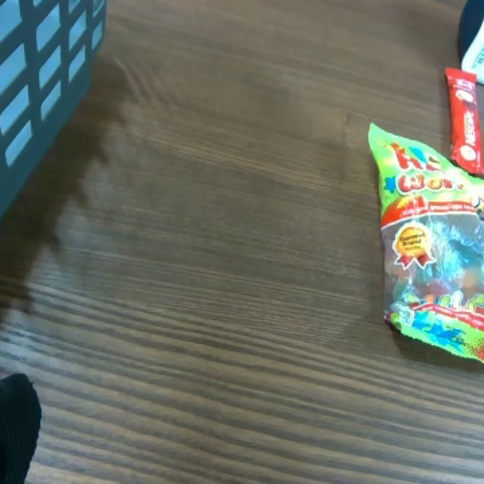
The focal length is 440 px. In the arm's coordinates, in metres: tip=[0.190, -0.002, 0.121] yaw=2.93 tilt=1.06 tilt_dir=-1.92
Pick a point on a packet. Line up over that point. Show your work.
Packet: pixel (467, 303)
Where the gripper would land: (194, 470)
Error right in the picture ≈ 0.157 m
Error up in the picture ≈ 0.095 m
Picture right, in the arm's axes = (cos(yaw), sin(yaw)) = (cos(2.93), sin(2.93)) = (-0.978, 0.210)
Picture up, in the arm's axes = (-sin(yaw), cos(yaw)) = (-0.210, -0.978)
Move = error right · picture right + error up · picture up = 0.157 · (-0.978, 0.210) + 0.095 · (-0.210, -0.978) = (-0.173, -0.060) m
New position = tip + move = (0.190, -0.002) + (-0.173, -0.060) = (0.017, -0.062) m
Distance to move = √((-0.173)² + (-0.060)²) = 0.183 m
Already lined up (within 0.02 m)? 0.183 ≥ 0.02, so no
